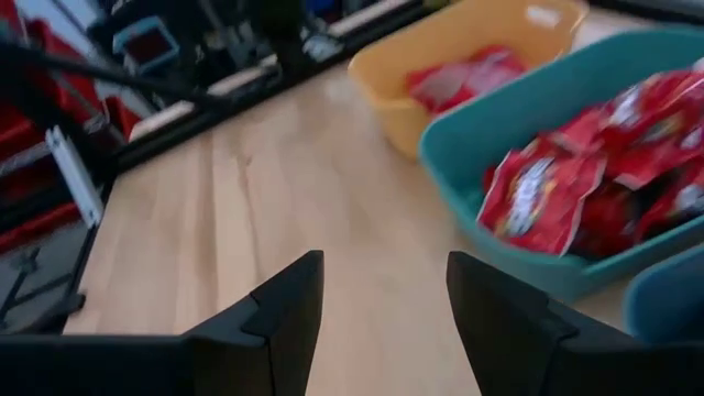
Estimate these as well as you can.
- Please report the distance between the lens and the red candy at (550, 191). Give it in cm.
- Approx. 22.5 cm
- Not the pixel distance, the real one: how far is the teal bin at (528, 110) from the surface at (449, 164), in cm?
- Approx. 7.8 cm
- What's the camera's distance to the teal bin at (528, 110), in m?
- Approx. 0.285 m
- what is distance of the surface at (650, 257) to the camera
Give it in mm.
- Approx. 198 mm
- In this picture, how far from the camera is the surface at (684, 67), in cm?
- Approx. 25.2 cm
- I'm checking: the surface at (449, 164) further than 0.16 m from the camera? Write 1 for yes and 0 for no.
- 1
